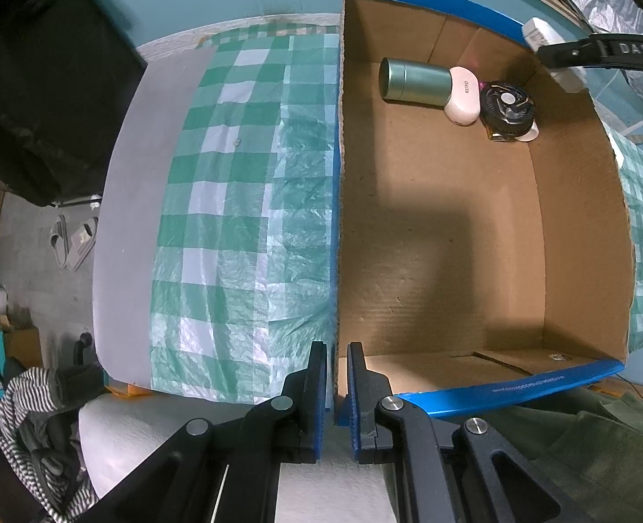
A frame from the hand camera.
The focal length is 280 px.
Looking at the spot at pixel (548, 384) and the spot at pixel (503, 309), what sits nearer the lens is the spot at pixel (548, 384).
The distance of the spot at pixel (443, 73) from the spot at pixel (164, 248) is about 30.2cm.
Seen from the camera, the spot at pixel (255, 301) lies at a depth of 21.6cm.
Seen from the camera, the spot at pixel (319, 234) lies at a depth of 22.1cm.
